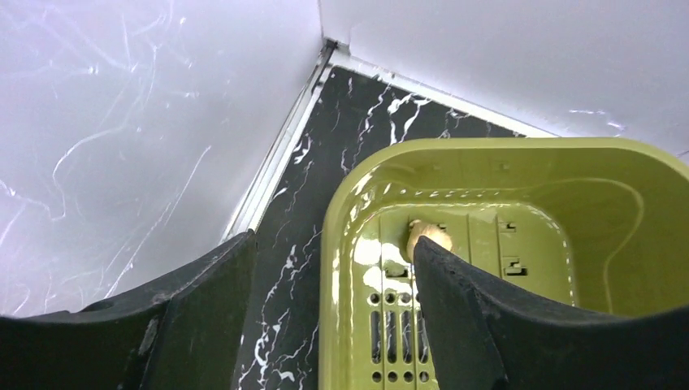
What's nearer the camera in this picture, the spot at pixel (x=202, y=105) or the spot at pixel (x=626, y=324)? spot at pixel (x=626, y=324)
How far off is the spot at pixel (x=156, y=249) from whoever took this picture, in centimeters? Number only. 29.1
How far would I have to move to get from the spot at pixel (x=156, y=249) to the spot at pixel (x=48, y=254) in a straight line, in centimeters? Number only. 10.3
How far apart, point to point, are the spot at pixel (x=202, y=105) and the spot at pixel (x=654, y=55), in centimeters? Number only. 37.9
